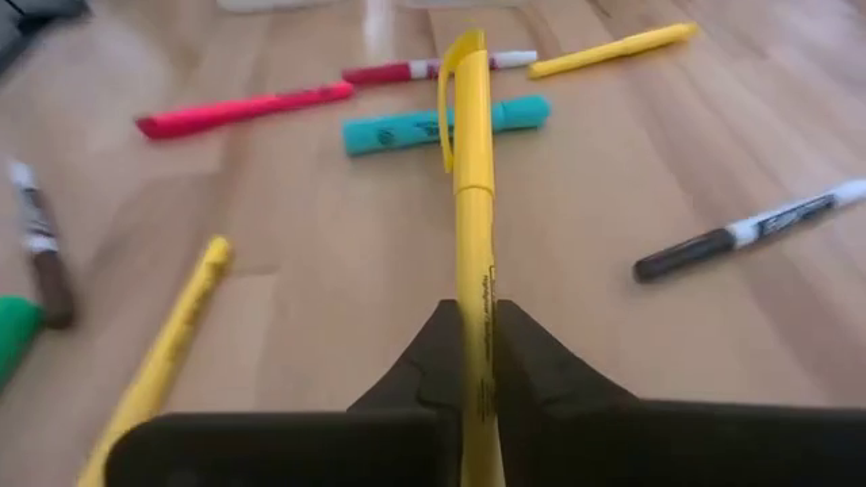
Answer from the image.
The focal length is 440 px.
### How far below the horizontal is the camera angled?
50 deg

